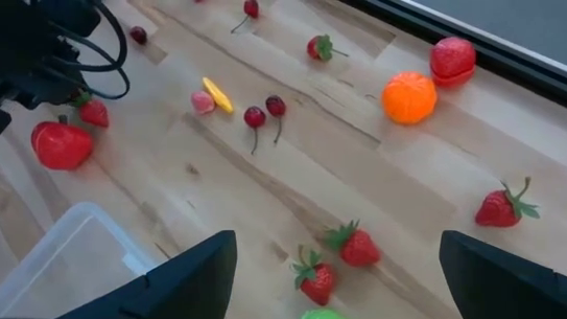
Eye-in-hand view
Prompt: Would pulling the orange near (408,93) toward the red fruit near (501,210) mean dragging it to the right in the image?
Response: Yes.

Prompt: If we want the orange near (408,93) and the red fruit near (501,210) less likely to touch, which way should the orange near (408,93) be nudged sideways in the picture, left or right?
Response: Left.

